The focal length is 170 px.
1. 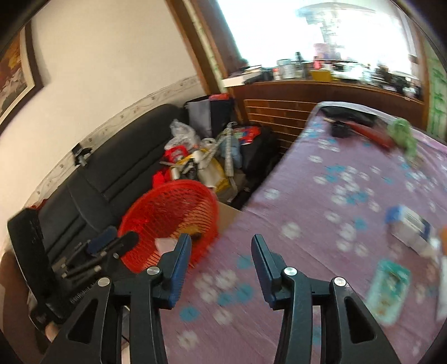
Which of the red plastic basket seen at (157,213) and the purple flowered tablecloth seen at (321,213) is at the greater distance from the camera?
The red plastic basket.
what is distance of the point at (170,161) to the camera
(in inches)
Approximately 40.4 in.
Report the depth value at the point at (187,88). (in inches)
Approximately 51.9 in.
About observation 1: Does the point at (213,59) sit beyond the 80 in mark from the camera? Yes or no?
No.
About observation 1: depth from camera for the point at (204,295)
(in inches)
Approximately 7.9 in.
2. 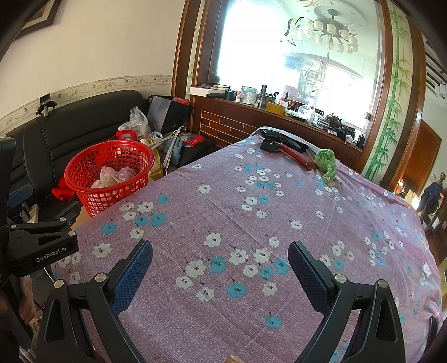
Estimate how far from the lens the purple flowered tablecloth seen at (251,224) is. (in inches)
Approximately 10.7 in.
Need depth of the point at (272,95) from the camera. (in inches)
Approximately 34.5 in.
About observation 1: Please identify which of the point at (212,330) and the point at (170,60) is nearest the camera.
The point at (212,330).
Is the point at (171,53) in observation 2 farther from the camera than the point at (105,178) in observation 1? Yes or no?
Yes.
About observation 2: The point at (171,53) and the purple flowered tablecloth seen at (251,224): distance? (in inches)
Approximately 67.5 in.
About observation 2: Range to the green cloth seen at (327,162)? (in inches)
Approximately 18.8 in.
